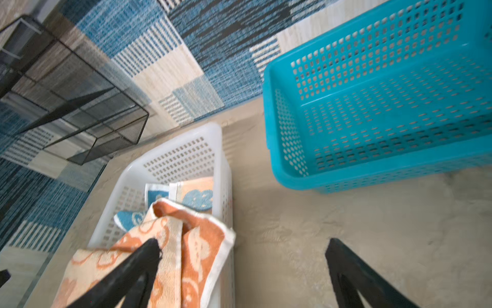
[request] Suppose two grippers wait at opposite side edges of the image. Which one, right or left, has the shorter reach to the teal basket at (x=378, y=97)?
a: right
b: left
[reply] a
[request] Does the left half of the photo contain more or less of the teal basket at (x=378, y=97) than the right half?
a: less
b: more
[reply] a
